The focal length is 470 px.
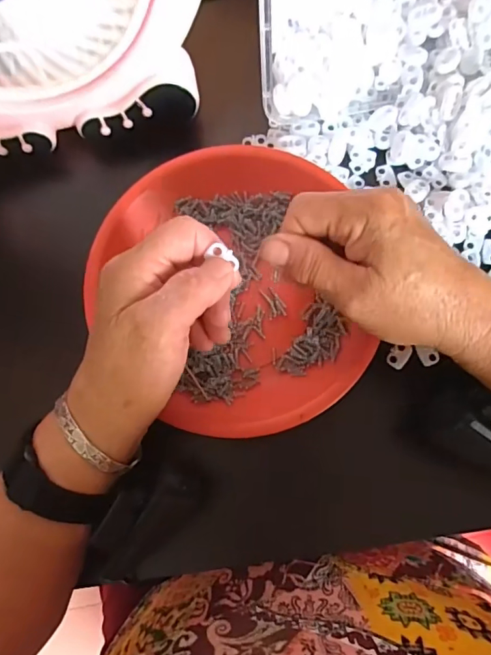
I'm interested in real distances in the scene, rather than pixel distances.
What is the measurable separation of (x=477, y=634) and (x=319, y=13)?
39.3 centimetres

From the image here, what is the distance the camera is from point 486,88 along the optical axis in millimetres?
344

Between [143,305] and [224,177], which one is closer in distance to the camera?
[143,305]

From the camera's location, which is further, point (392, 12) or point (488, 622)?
point (392, 12)

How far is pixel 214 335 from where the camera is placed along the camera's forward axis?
0.932ft

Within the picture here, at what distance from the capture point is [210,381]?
0.311m

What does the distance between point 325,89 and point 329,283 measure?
0.182 metres

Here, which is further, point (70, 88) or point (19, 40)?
point (70, 88)

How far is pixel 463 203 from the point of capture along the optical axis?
332 millimetres

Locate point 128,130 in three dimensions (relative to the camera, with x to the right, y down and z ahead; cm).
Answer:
(-8.6, -14.3, 35.4)

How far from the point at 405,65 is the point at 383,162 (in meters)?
0.068

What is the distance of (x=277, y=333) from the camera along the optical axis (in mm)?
328

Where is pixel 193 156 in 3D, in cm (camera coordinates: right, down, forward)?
(-3.6, -11.8, 33.7)

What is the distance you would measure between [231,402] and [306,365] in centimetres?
5.6

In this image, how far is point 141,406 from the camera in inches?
8.96

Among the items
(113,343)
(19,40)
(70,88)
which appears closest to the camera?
(113,343)

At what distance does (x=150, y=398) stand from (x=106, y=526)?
3.01 inches

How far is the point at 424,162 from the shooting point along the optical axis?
13.83 inches

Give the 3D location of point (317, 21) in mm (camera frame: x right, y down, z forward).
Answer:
(51, -215, 348)

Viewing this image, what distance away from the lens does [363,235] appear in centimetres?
24.1

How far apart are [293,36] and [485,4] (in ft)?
0.430

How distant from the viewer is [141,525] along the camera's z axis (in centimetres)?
24.4

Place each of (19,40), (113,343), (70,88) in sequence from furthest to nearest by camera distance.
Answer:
(70,88), (19,40), (113,343)
